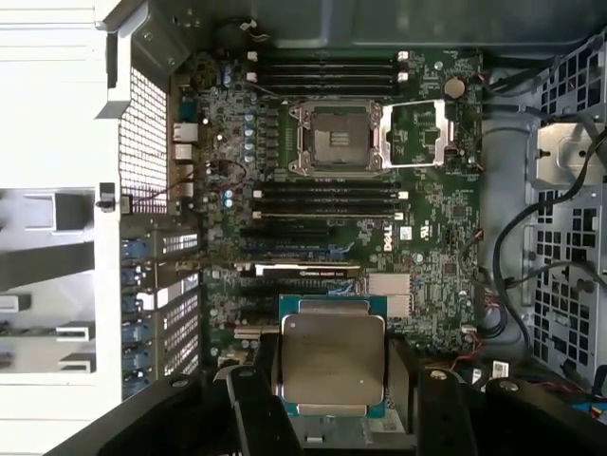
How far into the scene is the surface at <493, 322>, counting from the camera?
Maybe 38.8 cm.

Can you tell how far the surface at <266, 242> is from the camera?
The depth is 38.6 cm.

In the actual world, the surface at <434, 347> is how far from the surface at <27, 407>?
roughly 46.4 cm

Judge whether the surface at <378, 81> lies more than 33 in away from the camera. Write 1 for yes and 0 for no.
0

